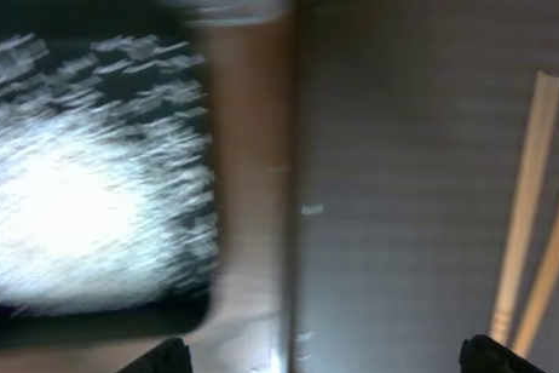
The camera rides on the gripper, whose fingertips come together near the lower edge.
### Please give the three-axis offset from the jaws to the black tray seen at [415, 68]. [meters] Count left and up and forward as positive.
(-0.06, +0.05, +0.21)

